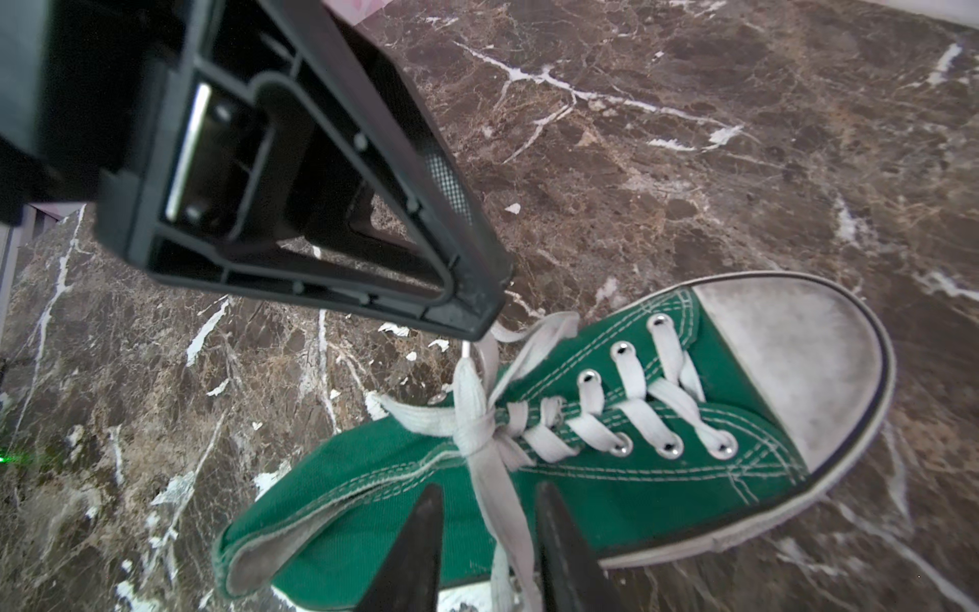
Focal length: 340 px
Q1. If the gripper is at the image centre, which way, right or left, must it move in the image to get away from the shoe? Format: JSON
A1. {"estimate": "left"}

Q2. Left or right: which direction should I push the shoe to close its gap with the photo's centre line? Format: JSON
A2. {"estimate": "left"}

Q3. Which half of the photo should I crop off to keep the scuffed white toe cap at (807, 340), left or right? Format: JSON
A3. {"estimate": "left"}

